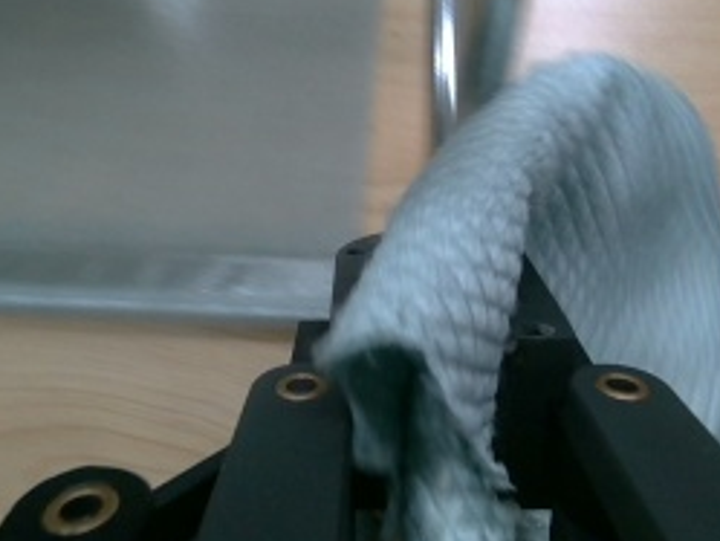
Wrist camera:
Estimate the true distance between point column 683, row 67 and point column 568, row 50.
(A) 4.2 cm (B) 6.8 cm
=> (A) 4.2 cm
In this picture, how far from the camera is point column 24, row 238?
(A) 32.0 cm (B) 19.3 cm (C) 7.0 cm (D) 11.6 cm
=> (B) 19.3 cm
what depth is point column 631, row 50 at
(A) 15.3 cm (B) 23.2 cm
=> (B) 23.2 cm
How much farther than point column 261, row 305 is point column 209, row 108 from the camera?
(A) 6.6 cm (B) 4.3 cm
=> (B) 4.3 cm
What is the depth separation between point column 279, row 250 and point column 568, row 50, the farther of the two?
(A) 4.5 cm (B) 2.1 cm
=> (A) 4.5 cm
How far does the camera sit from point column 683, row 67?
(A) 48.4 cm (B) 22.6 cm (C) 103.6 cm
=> (B) 22.6 cm
